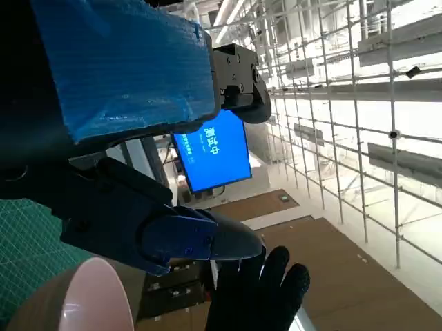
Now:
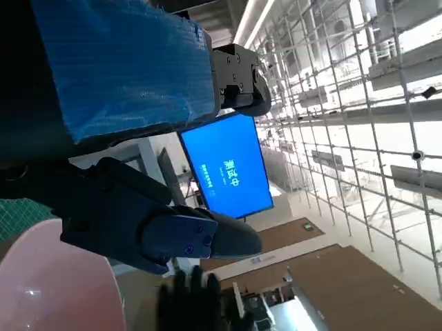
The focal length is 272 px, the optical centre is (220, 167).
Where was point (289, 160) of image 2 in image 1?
[270, 132]
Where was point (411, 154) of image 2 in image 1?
[389, 133]
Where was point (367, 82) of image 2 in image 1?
[355, 57]
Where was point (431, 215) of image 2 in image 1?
[399, 192]
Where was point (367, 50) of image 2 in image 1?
[358, 23]
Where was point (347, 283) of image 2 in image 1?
[316, 252]
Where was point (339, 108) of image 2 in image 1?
[324, 82]
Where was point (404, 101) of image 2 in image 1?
[388, 80]
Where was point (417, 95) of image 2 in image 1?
[401, 74]
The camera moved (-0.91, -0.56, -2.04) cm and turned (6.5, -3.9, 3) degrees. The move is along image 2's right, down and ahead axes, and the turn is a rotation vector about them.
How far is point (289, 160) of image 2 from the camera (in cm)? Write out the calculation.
Match in image 1: (270, 132)
Lens distortion: small
Corrected for the turn = (270, 132) rotated by (-6.5, 3.9, -3) degrees = (288, 160)
Disparity in x = 288 − 289 = -1 px, too small to triangulate
Depth by eye ≈ 526.6 cm
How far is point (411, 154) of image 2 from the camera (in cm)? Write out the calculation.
Match in image 1: (389, 133)
Lens distortion: small
Corrected for the turn = (389, 133) rotated by (-6.5, 3.9, -3) degrees = (413, 154)
Disparity in x = 413 − 411 = 2 px, too small to triangulate
Depth by eye ≈ 266.1 cm
